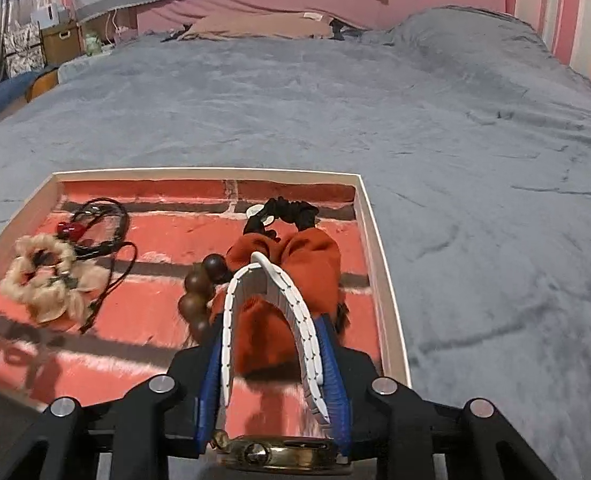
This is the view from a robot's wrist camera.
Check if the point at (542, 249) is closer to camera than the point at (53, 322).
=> No.
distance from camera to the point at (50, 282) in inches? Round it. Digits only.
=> 8
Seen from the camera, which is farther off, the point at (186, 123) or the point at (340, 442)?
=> point at (186, 123)
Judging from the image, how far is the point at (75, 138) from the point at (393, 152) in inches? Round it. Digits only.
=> 20
